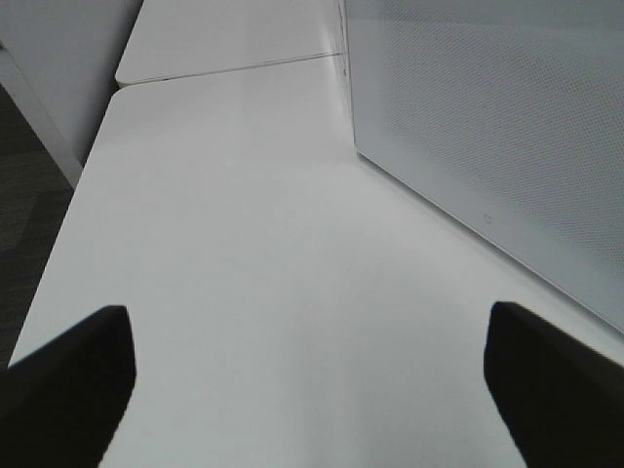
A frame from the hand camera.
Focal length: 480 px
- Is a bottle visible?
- no
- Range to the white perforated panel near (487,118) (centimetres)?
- About 34.1 cm.
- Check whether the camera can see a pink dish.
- no
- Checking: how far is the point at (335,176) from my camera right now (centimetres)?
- The camera is 51.8 cm from the point at (335,176).
